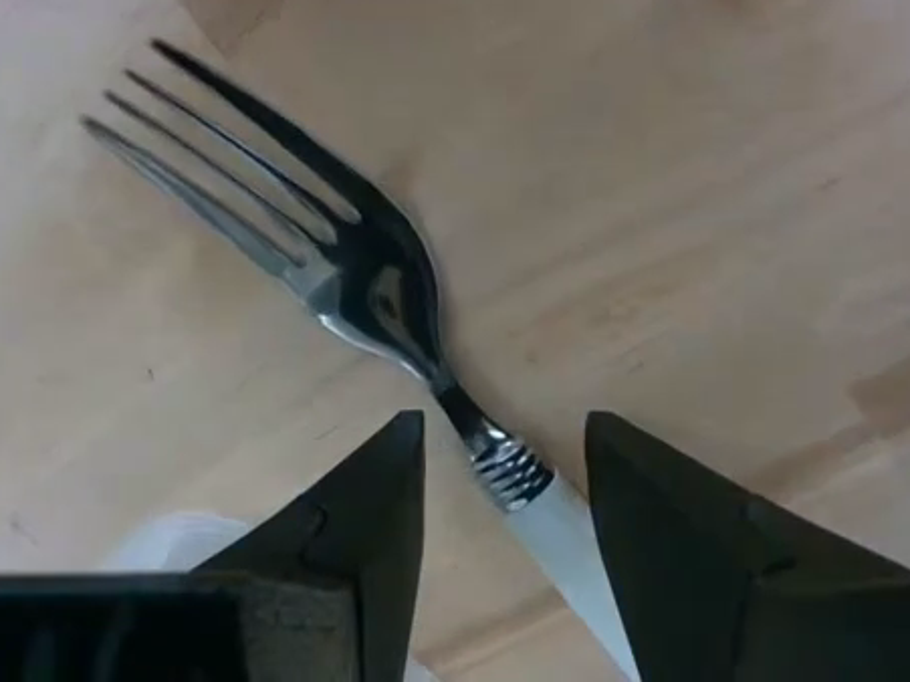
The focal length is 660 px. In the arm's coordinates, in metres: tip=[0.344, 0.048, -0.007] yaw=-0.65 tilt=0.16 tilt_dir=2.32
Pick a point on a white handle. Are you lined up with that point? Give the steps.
White handle: pixel (551, 523)
Spot straight below the gripper: (508, 437)
Offset right in the image ≈ 0.008 m
Offset up in the image ≈ -0.018 m
Image right, in the arm's axes = (cos(yaw), sin(yaw)) = (cos(-0.65), sin(-0.65)) = (0.796, -0.605)
Image up, in the arm's axes = (-sin(yaw), cos(yaw)) = (0.605, 0.796)
Move = offset right × image right + offset up × image up = 0.008 × (0.796, -0.605) + (-0.018) × (0.605, 0.796) = (-0.005, -0.019) m
Target = tip + move = (0.344, 0.048) + (-0.005, -0.019) = (0.339, 0.029) m
Distance to move = √((-0.005)² + (-0.019)²) = 0.01965 m
Lined up (within 0.02 m)? 0.01965 < 0.02, so yes
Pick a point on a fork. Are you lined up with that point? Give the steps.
Fork: pixel (358, 275)
Spot straight below the gripper: (508, 437)
Offset right in the image ≈ -0.024 m
Offset up in the image ≈ 0.027 m
Image right, in the arm's axes = (cos(yaw), sin(yaw)) = (cos(-0.65), sin(-0.65)) = (0.796, -0.605)
Image up, in the arm's axes = (-sin(yaw), cos(yaw)) = (0.605, 0.796)
Move = offset right × image right + offset up × image up = -0.024 × (0.796, -0.605) + 0.027 × (0.605, 0.796) = (-0.003, 0.036) m
Target = tip + move = (0.344, 0.048) + (-0.003, 0.036) = (0.341, 0.084) m
Distance to move = √((-0.003)² + 0.036²) = 0.036 m
Lined up (within 0.02 m)? 0.036 ≥ 0.02, so no
